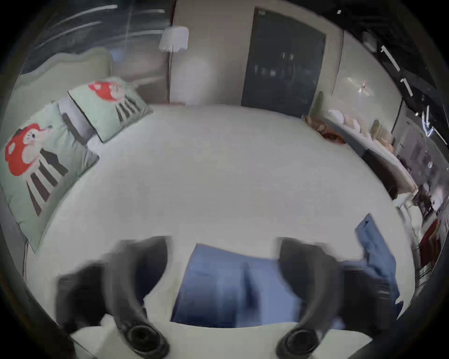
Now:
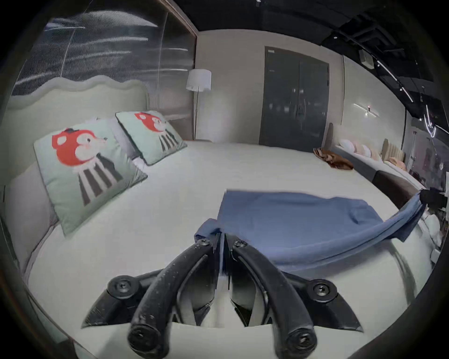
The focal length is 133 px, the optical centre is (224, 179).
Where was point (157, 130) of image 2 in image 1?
[114, 98]
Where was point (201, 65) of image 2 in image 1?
[179, 22]
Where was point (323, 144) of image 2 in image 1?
[311, 111]
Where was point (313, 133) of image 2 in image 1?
[301, 99]
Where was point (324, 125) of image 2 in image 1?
[314, 92]
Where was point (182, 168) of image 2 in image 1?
[137, 143]
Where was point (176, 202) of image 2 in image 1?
[119, 195]
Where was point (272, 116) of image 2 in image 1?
[257, 78]
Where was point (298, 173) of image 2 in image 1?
[284, 144]
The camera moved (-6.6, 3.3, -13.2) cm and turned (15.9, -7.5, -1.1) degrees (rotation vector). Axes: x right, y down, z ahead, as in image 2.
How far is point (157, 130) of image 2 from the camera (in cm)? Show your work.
In image 1: (114, 98)
Lens distortion: too large to triangulate
Depth ≈ 73.6 cm
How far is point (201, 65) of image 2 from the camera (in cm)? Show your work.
In image 1: (179, 22)
Lens distortion: too large to triangulate
Depth ≈ 200.1 cm
